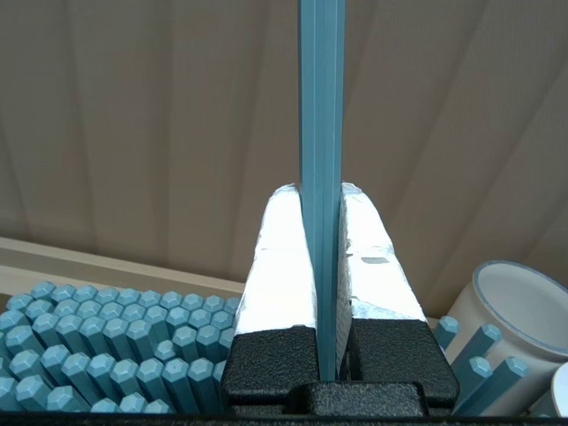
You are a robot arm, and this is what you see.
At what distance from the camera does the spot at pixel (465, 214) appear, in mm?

382 mm.

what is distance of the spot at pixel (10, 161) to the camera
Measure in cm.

38.3 cm.

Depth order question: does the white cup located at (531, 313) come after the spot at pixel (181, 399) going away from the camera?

Yes.

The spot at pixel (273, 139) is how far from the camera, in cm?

35.0 cm.

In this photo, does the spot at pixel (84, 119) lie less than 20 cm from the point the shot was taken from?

No.

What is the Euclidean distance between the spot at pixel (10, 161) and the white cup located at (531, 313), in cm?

53.1 cm.

